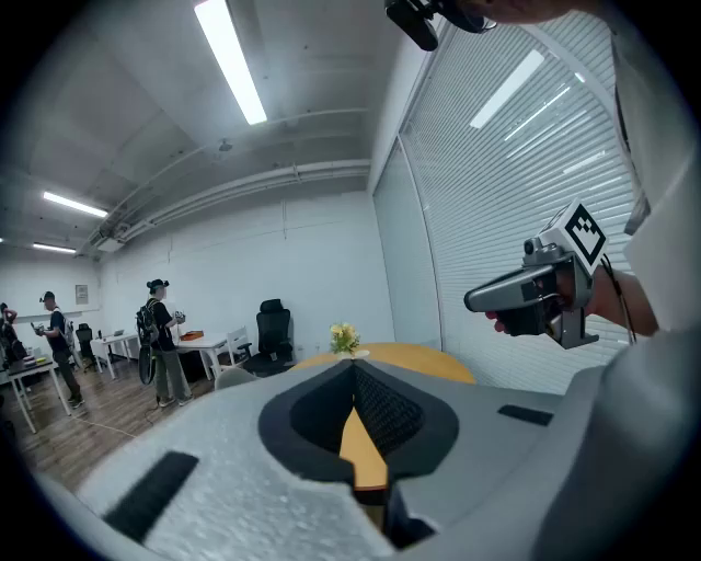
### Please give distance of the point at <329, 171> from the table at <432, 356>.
Approx. 2.39 m

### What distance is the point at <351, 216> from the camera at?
Approx. 2.43 m

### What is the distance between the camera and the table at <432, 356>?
Approx. 0.85 m

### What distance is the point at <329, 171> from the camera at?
Approx. 2.03 m

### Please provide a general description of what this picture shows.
The picture shows a wide-angle view past a grey and black gripper into a white-walled room, where a hand on the right holds a device bearing a black-and-white marker and several people stand near white tables in the background.

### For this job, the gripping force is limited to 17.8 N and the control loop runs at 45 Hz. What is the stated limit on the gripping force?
The gripping force is limited to 17.8 N.

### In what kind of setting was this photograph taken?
An indoor office or workshop space.

